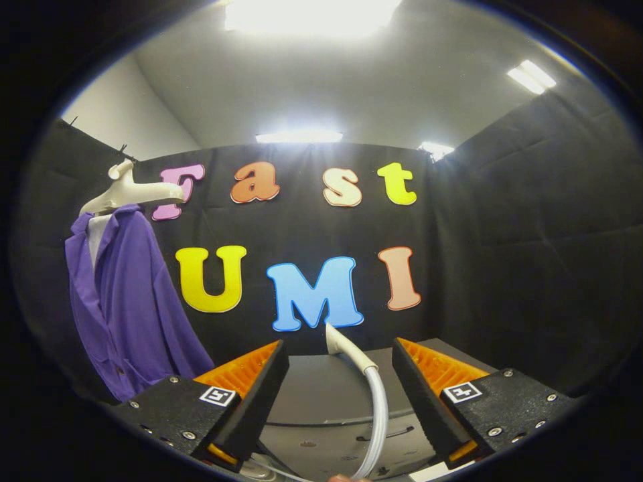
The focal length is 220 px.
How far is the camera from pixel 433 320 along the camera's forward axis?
82.4 cm

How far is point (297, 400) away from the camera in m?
0.309

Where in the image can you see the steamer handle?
(341, 343)

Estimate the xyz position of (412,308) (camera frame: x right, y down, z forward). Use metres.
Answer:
(0.383, 0.327, 0.836)

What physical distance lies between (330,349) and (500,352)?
0.643 metres

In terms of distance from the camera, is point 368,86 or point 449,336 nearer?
point 449,336

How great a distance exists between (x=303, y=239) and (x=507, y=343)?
935 mm

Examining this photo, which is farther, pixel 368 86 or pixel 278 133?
pixel 278 133

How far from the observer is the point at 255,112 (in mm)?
2163

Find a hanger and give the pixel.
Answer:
[130,191]

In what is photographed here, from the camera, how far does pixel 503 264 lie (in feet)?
1.943

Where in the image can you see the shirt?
(126, 301)

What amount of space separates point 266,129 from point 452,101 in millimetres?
2417

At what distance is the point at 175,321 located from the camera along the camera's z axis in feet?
1.033

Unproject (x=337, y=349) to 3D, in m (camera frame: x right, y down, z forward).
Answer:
(0.039, 0.331, 0.516)

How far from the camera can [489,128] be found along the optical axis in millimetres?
625

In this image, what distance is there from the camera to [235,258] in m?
0.837

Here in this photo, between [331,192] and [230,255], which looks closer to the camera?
[230,255]

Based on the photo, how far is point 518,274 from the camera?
0.518 m

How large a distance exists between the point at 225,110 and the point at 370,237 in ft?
8.274
